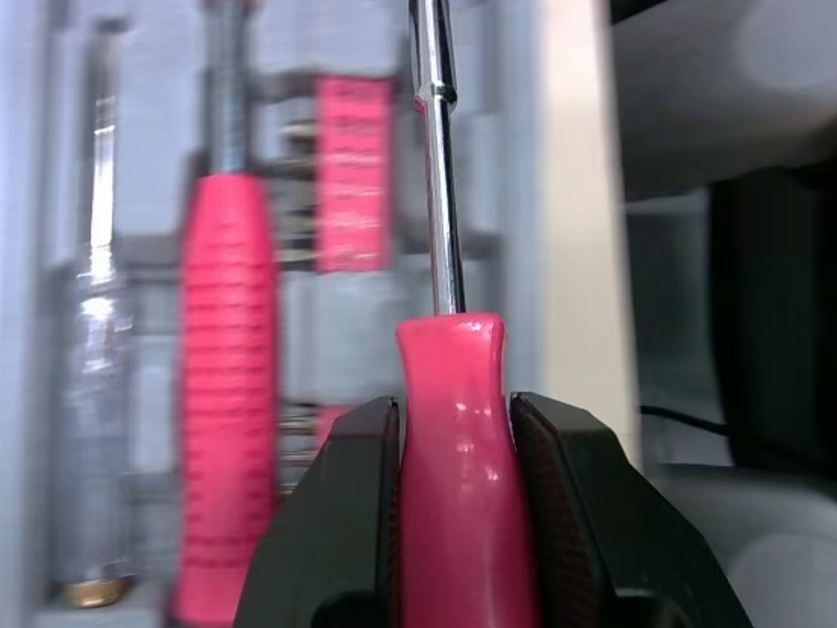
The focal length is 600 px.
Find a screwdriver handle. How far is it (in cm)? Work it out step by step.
Pixel: (229, 397)
Edge pixels: (184, 401), (276, 403)
Size in the image = √((276 − 184)² + (403 − 401)²) = 92 px
True size ≈ 2.0 cm
Depth = focal length × true size ÷ size in the image = 600 × 2.0 ÷ 92 = 13.0 cm
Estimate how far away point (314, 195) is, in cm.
14.0
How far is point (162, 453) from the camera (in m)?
0.136
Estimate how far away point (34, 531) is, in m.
0.129
